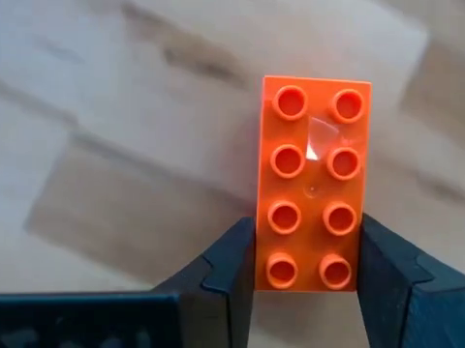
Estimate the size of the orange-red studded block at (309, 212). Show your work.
Actual span ≈ 5.9 cm
Edges: (305, 290), (317, 80)
Apparent span = sqrt((317 - 305)^2 + (290 - 80)^2) = 210 px
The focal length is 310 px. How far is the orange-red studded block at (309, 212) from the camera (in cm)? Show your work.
Distance from the camera = focal length * actual span / apparent span = 310 * 5.9 / 210 = 8.7 cm
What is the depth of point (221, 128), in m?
0.114
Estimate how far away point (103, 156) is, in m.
0.110
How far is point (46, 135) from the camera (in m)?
0.108
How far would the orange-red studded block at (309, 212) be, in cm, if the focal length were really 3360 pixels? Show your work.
Distance from the camera = focal length * actual span / apparent span = 3360 * 5.9 / 210 = 94.4 cm
